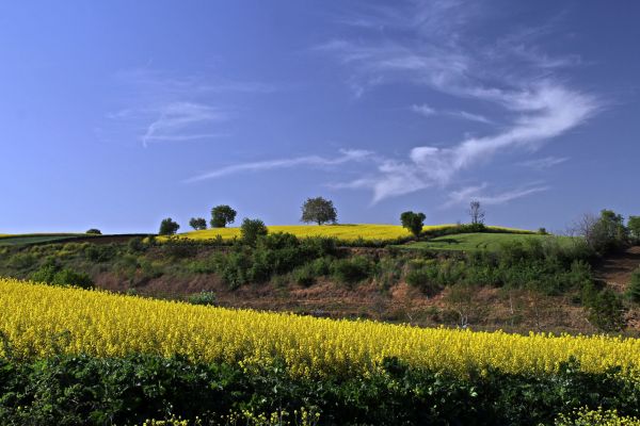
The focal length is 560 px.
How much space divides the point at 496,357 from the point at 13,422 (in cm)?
650

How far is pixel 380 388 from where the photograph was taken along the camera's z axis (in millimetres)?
6773

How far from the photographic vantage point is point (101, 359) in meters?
7.05

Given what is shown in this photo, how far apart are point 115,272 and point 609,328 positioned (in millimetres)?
29701

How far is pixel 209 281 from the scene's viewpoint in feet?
113

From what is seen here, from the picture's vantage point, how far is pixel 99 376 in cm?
642

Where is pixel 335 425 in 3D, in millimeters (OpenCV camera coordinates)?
(173, 2384, 6301)

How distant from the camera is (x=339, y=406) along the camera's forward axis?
21.4 feet

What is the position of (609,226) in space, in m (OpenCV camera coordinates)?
(18.97, 0.87, 36.84)

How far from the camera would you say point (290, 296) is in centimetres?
3108

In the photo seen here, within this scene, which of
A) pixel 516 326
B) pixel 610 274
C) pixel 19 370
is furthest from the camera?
pixel 610 274

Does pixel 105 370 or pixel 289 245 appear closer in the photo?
pixel 105 370

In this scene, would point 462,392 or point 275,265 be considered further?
point 275,265

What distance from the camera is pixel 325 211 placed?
237 feet

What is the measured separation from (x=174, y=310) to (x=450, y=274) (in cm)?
2038

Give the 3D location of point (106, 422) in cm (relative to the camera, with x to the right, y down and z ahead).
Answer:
(-216, 212, 568)

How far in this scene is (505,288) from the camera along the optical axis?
28.3 meters

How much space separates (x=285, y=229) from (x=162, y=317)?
44.5m

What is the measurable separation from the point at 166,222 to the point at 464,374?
194ft

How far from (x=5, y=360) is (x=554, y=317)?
2222 cm

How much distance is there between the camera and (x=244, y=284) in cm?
3344

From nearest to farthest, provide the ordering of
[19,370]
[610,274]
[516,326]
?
[19,370]
[516,326]
[610,274]

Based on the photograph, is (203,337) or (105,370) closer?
(105,370)
